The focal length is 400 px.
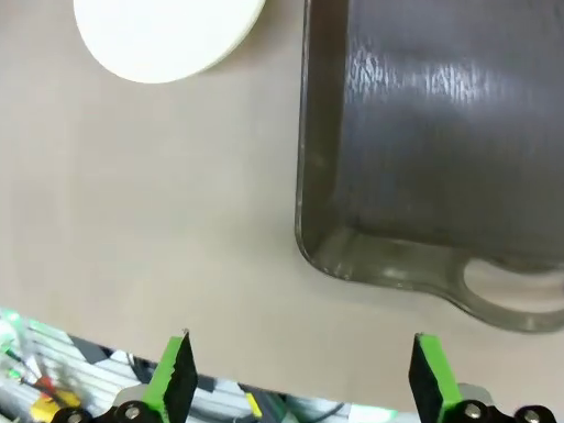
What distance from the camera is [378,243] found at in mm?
236

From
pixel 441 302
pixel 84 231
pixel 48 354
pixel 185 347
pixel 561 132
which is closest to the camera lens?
pixel 185 347

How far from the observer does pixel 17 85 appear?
0.269 metres

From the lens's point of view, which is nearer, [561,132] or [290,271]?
[561,132]

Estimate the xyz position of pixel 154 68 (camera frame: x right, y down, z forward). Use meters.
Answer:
(-0.064, -0.072, 0.185)

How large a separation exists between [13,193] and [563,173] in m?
0.428

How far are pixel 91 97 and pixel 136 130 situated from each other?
0.046m

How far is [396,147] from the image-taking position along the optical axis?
216 mm

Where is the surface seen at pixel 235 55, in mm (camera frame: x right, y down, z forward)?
(-28, -92, 223)

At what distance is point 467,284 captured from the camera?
222 millimetres

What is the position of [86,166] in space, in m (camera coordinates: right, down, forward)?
(-0.148, -0.036, 0.277)

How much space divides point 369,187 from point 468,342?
0.444 feet

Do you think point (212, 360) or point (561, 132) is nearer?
point (561, 132)

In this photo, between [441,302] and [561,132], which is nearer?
[561,132]

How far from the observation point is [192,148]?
251mm

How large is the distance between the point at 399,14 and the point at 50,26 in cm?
24.5

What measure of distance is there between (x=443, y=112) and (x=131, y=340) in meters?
0.312

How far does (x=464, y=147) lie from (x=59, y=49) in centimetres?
28.3

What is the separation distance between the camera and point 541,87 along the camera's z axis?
180 millimetres

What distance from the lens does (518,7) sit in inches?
6.64

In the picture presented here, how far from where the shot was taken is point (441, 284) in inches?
8.52

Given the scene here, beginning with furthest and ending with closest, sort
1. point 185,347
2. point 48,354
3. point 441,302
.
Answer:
point 48,354 → point 441,302 → point 185,347

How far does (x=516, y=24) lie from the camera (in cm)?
17.3
